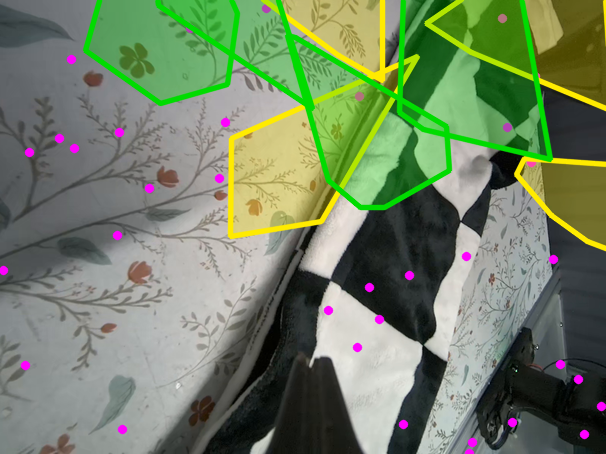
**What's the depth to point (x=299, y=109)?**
Point (x=299, y=109) sits about 19.2 cm away.

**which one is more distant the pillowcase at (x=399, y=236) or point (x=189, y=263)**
The pillowcase at (x=399, y=236) sits farther back.

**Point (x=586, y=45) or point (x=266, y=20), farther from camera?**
That would be point (x=586, y=45).

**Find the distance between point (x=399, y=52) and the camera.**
It's roughly 22.7 cm from the lens.

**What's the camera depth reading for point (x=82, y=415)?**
About 13.5 cm from the camera.

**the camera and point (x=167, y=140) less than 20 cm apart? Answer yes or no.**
yes

